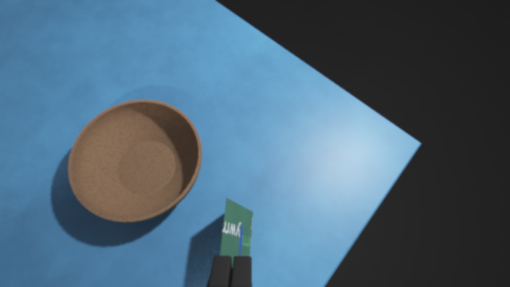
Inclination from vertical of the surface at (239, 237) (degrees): 24
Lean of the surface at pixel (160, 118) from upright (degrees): 41
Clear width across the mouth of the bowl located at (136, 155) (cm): 11.3
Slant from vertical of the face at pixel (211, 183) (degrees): 90
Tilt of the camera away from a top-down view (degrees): 23
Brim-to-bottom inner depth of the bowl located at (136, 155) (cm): 3.3
